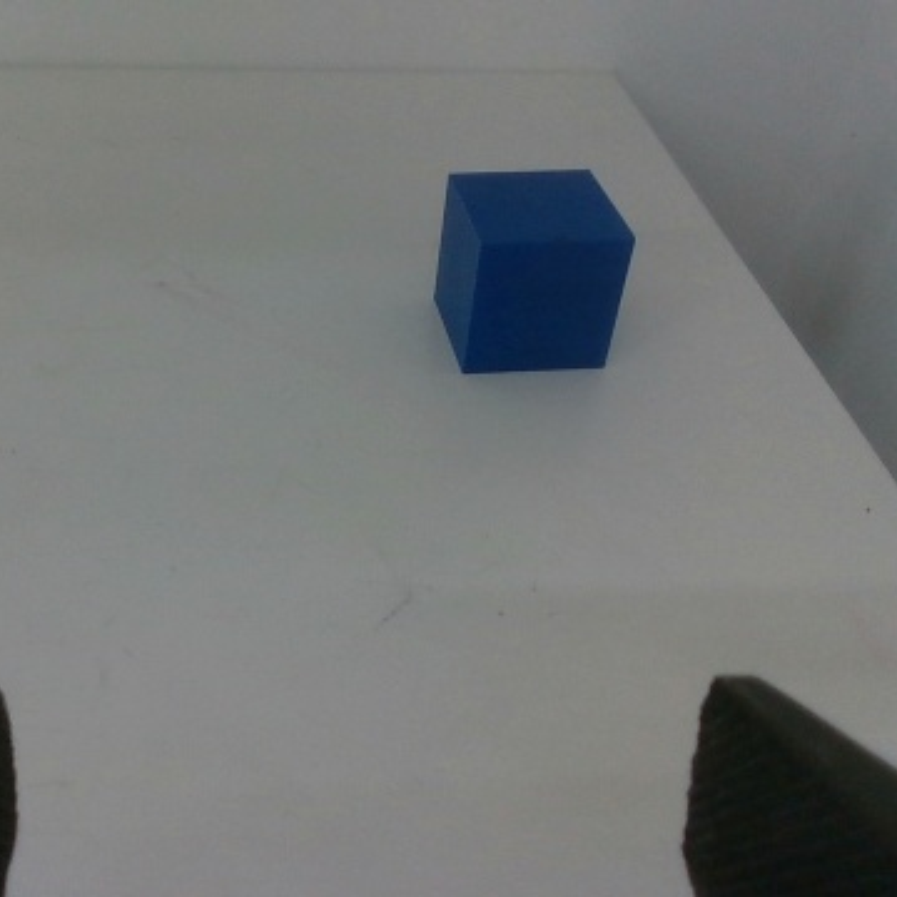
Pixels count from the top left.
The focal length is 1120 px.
Question: Given the gripper's current pointing direction, how far ahead of the fingertips is the blue cube, in centimetres? Digits only.
Answer: 25.7

Question: I'm trying to aim at the blue cube — tell me the sideways and up/down shift. [centimetres]
Answer: right: 6.7 / up: 0.4

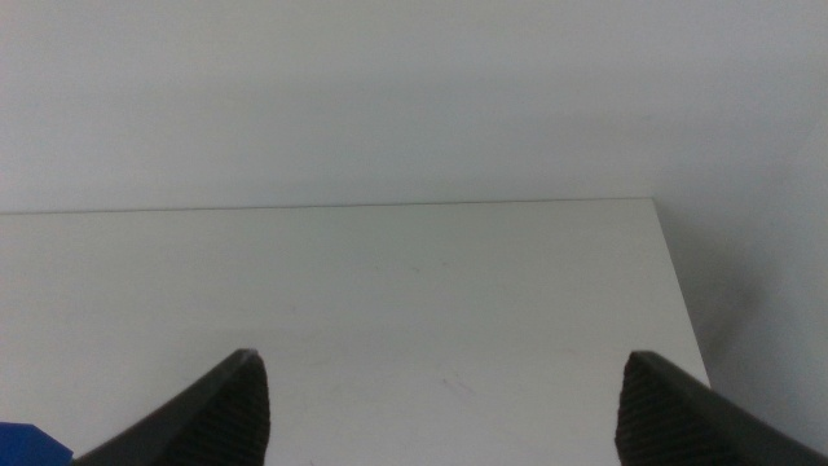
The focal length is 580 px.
Question: Given the gripper's current pointing direction, how far ahead of the fingertips is the blue cube at (27, 445), in centimetres? Digits only.
Answer: 21.2

Question: I'm trying to aim at the blue cube at (27, 445) — tell me the sideways and up/down shift. [centimetres]
Answer: left: 26.2 / down: 19.3

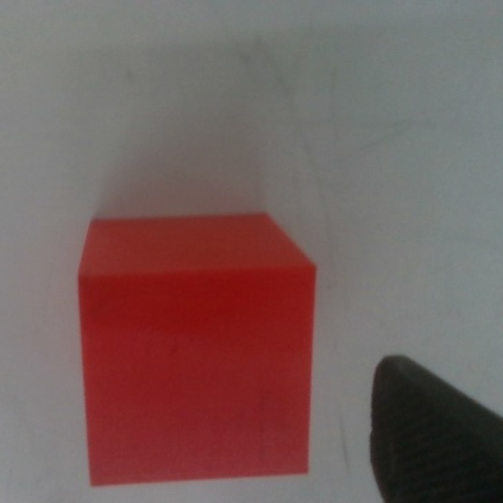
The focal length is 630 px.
Question: Given the gripper's current pointing direction, how far ahead of the fingertips is the red cube, in centimetres? Digits only.
Answer: 1.2

Question: I'm trying to aim at the red cube — tell me the sideways and up/down shift. [centimetres]
Answer: right: 0.1 / up: 0.5

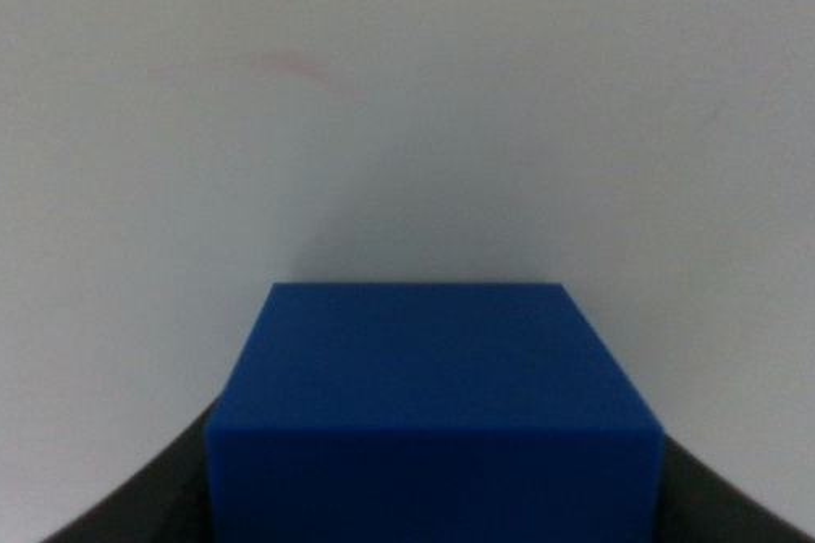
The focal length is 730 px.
Question: I'm trying to aim at the blue cube — tell me the sideways and up/down shift. [centimetres]
Answer: right: 0.1 / up: 2.4

